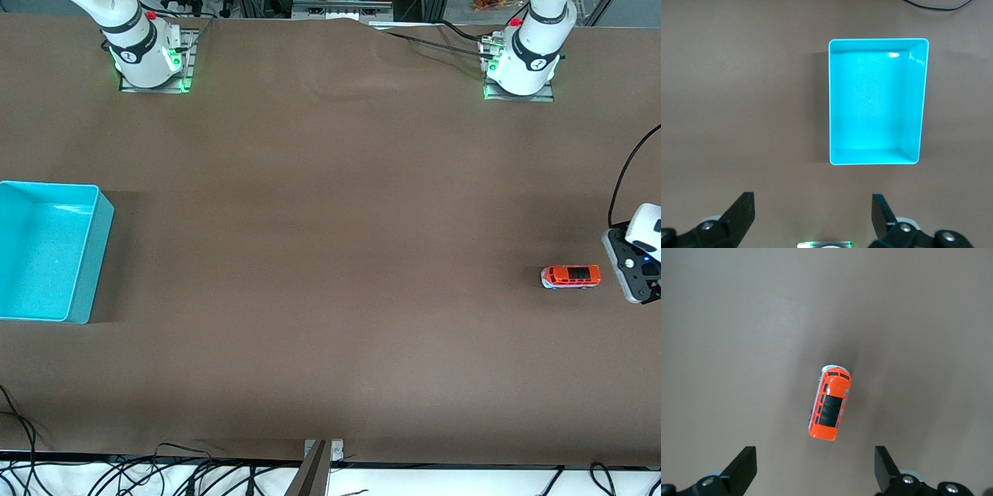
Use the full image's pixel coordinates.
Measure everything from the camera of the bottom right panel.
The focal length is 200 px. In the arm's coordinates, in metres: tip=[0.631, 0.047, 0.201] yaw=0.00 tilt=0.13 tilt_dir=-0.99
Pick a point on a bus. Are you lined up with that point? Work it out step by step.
Bus: at (831, 409)
Going straight down, the gripper lands at: (814, 386)
Error right in the picture ≈ 0.025 m
Error up in the picture ≈ -0.024 m
Picture right, in the arm's axes = (cos(yaw), sin(yaw)) = (cos(0.00), sin(0.00)) = (1.000, 0.000)
Picture up, in the arm's axes = (-sin(yaw), cos(yaw)) = (0.000, 1.000)
Move = error right × picture right + error up × picture up = 0.025 × (1.000, 0.000) + (-0.024) × (0.000, 1.000) = (0.025, -0.024) m
New position = tip + move = (0.631, 0.047) + (0.025, -0.024) = (0.656, 0.023) m
Length of the move = √(0.025² + (-0.024)²) = 0.035 m
Lined up (within 0.02 m)? 0.035 ≥ 0.02, so no
